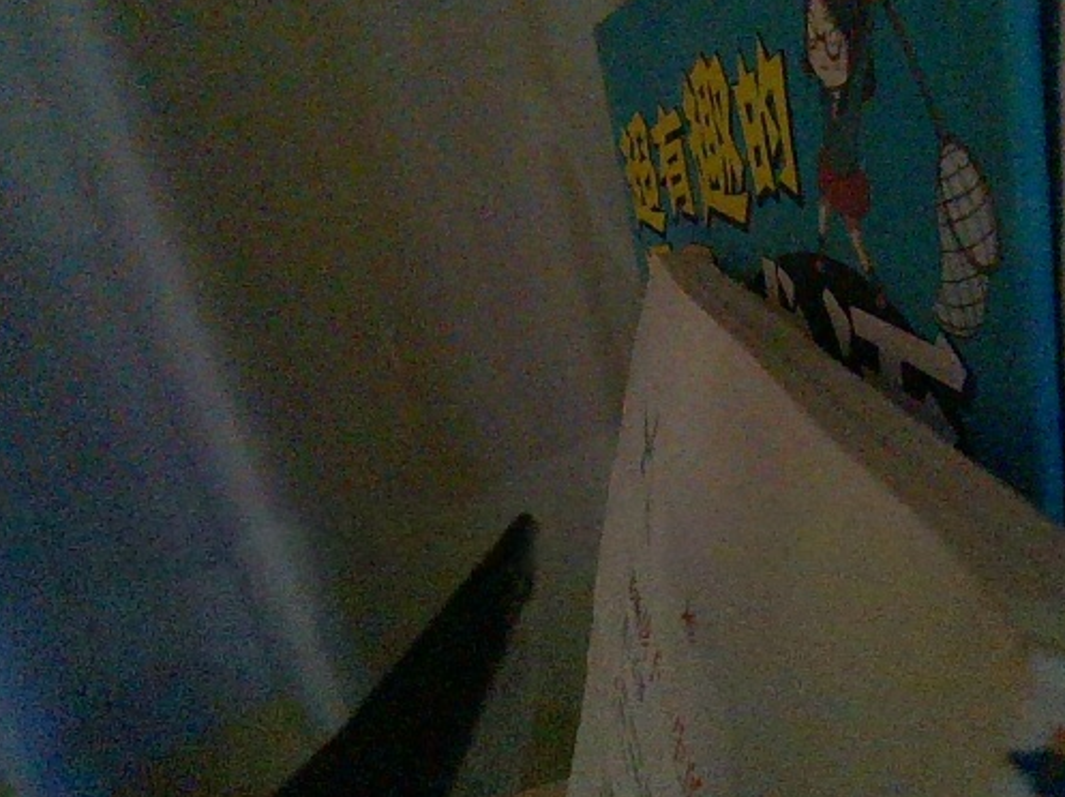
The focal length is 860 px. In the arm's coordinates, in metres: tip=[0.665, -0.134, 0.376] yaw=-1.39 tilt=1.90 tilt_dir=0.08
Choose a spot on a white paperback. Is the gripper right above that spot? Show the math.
White paperback: at (806, 637)
Going straight down, the gripper lands at: (687, 640)
Error right in the picture ≈ 0.010 m
Error up in the picture ≈ -0.027 m
Picture right, in the arm's axes = (cos(yaw), sin(yaw)) = (cos(-1.39), sin(-1.39)) = (0.180, -0.984)
Picture up, in the arm's axes = (-sin(yaw), cos(yaw)) = (0.984, 0.180)
Move = error right × picture right + error up × picture up = 0.010 × (0.180, -0.984) + (-0.027) × (0.984, 0.180) = (-0.025, -0.015) m
Target = tip + move = (0.665, -0.134) + (-0.025, -0.015) = (0.640, -0.149) m
Length of the move = √((-0.025)² + (-0.015)²) = 0.029 m
Lined up (within 0.02 m)? 0.029 ≥ 0.02, so no
